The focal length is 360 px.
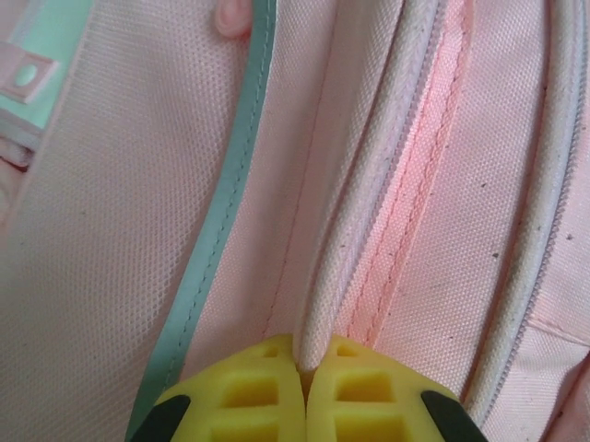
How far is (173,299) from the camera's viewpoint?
0.344ft

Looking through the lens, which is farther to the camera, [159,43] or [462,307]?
[159,43]

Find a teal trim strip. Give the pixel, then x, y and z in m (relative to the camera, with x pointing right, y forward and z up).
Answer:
(218, 221), at (-0.024, 0.107, 0.000)

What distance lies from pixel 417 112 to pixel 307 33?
4.3 cm

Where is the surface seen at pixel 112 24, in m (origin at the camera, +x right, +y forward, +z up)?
(-0.063, 0.119, 0.066)

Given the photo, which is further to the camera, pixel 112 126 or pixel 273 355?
pixel 112 126

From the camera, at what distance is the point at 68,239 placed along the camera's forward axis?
0.374 feet

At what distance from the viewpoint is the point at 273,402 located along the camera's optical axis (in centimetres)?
6.9

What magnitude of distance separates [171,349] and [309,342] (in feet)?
0.16

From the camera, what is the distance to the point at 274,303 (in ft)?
0.32

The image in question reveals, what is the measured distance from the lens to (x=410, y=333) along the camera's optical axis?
0.09 meters

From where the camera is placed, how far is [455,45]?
89 millimetres

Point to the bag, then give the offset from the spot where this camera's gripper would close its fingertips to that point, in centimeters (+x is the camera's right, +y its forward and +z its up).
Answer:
(111,183), offset (-6.2, 2.1, 4.7)

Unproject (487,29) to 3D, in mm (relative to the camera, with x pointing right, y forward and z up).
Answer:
(49, 93, 50)

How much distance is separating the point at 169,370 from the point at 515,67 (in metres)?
0.13

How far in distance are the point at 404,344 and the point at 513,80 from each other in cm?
7.4

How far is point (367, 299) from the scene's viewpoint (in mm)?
89

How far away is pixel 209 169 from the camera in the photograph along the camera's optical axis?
10.9cm

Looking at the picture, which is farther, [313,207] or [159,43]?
[159,43]
